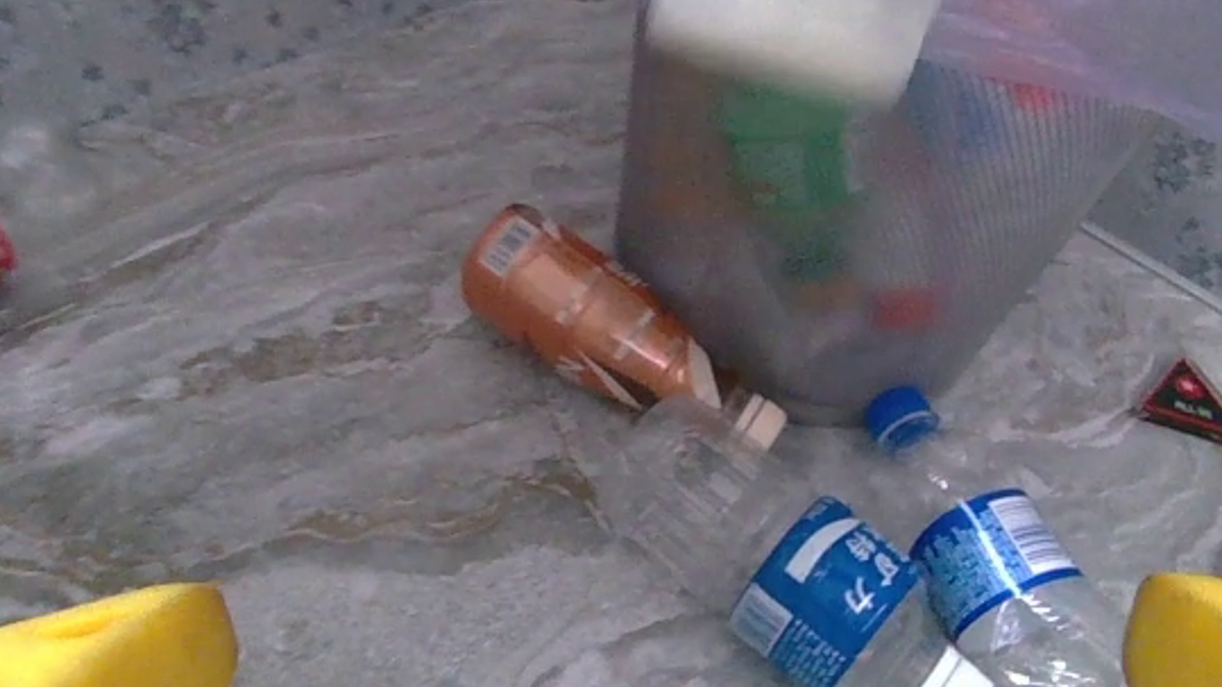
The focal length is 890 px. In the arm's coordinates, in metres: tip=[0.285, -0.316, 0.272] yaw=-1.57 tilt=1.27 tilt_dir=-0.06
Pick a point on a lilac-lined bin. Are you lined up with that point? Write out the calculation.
Lilac-lined bin: at (1059, 180)
Spot straight below the gripper: below the picture
Gap right in the picture ≈ 0.161 m
Gap up in the picture ≈ 0.229 m
Picture right, in the arm's axes = (cos(yaw), sin(yaw)) = (cos(-1.57), sin(-1.57)) = (0.001, -1.000)
Picture up, in the arm's axes = (-sin(yaw), cos(yaw)) = (1.000, 0.001)
Move = gap right × picture right + gap up × picture up = 0.161 × (0.001, -1.000) + 0.229 × (1.000, 0.001) = (0.229, -0.161) m
Goal = tip + move = (0.285, -0.316) + (0.229, -0.161) = (0.514, -0.477) m
Length of the move = √(0.229² + (-0.161)²) = 0.280 m
Lined up (within 0.02 m)? 0.280 ≥ 0.02, so no
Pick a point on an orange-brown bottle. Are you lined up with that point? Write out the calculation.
Orange-brown bottle: at (572, 309)
Spot straight below the gripper: below the picture
Gap right in the picture ≈ -0.011 m
Gap up in the picture ≈ 0.242 m
Picture right, in the arm's axes = (cos(yaw), sin(yaw)) = (cos(-1.57), sin(-1.57)) = (0.001, -1.000)
Picture up, in the arm's axes = (-sin(yaw), cos(yaw)) = (1.000, 0.001)
Move = gap right × picture right + gap up × picture up = -0.011 × (0.001, -1.000) + 0.242 × (1.000, 0.001) = (0.242, 0.011) m
Goal = tip + move = (0.285, -0.316) + (0.242, 0.011) = (0.527, -0.305) m
Length of the move = √(0.242² + 0.011²) = 0.242 m
Lined up (within 0.02 m)? 0.242 ≥ 0.02, so no
